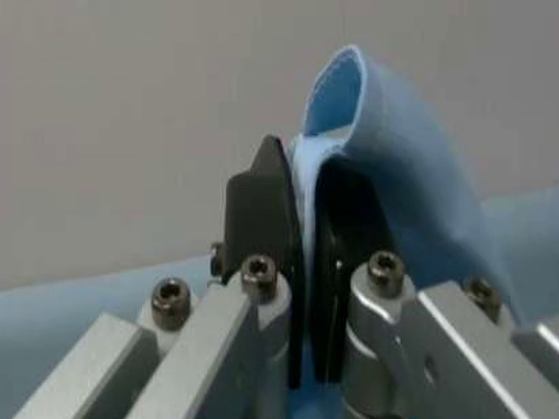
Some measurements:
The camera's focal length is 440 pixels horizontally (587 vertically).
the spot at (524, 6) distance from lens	66.0 cm
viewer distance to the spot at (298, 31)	64.7 cm
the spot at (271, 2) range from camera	64.0 cm
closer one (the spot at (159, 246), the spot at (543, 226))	the spot at (543, 226)
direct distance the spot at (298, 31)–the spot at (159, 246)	32.7 cm
